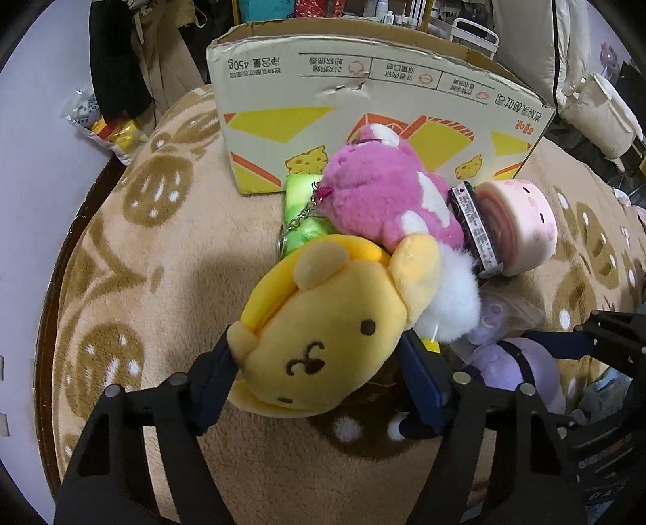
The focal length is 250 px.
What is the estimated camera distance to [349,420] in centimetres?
11.9

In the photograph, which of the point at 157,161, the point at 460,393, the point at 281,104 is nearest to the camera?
the point at 460,393

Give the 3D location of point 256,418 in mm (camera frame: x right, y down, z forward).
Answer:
(-35, 87, 117)

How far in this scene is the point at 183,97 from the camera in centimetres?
32.1

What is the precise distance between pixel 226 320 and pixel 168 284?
5.7 cm

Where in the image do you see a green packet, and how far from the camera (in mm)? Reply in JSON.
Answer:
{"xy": [297, 194], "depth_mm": 142}

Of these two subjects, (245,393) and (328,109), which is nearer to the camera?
(245,393)

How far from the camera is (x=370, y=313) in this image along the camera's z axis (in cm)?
8.2

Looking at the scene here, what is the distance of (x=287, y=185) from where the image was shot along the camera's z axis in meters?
0.149

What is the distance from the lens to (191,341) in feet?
0.449

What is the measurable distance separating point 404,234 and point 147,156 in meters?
0.299

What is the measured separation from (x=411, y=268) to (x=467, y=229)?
9.2 centimetres

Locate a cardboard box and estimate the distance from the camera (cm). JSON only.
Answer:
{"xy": [363, 97], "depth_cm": 11.1}

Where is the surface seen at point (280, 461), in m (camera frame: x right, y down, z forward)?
(-0.022, 0.111, 0.105)

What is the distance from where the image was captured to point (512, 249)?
5.50 inches

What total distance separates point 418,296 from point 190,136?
288 millimetres

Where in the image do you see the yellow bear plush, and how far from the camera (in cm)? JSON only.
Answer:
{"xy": [323, 327], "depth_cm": 8.2}

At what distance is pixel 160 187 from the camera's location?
200 millimetres

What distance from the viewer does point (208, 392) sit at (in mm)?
69

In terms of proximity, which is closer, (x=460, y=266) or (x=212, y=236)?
(x=460, y=266)
